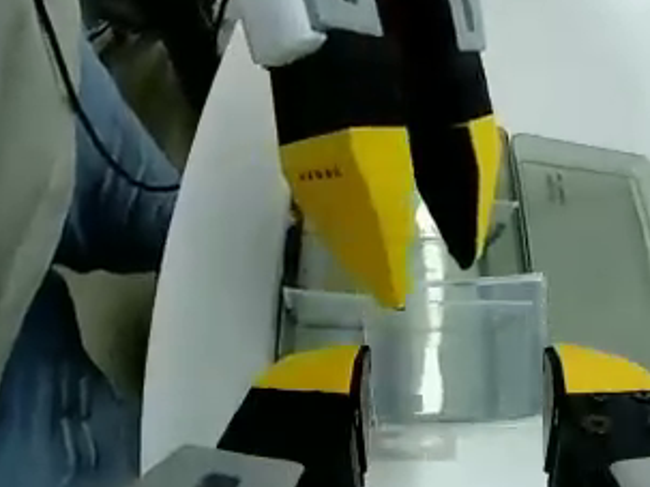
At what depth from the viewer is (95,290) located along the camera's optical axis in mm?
993

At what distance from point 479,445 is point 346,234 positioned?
0.173 m

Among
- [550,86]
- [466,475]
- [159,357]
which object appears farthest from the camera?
[550,86]

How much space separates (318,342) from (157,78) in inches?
48.83

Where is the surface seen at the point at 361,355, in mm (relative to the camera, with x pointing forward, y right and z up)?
(108, 8, -27)

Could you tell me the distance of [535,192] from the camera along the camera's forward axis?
9.80 inches

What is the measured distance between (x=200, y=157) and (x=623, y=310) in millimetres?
281

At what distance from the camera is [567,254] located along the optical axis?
24.0cm

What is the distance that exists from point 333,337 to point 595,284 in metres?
0.155

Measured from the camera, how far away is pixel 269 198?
274 millimetres

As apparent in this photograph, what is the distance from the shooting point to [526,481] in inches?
8.03

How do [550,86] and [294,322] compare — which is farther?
[550,86]

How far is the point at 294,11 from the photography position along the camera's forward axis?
0.271ft

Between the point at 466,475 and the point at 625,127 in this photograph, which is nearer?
the point at 466,475

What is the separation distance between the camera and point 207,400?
0.746 feet

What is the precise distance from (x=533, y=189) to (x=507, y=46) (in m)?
0.161

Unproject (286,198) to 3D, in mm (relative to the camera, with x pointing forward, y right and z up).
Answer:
(275, -24, 27)

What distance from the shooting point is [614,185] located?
25.6 cm

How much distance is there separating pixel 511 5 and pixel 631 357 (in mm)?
331

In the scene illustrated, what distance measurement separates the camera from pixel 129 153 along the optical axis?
0.398m

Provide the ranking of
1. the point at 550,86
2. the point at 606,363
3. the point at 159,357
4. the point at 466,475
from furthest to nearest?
the point at 550,86 → the point at 159,357 → the point at 466,475 → the point at 606,363

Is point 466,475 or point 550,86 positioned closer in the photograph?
point 466,475

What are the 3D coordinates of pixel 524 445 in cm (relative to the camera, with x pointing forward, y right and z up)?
(21.3, 9.8, -11.5)
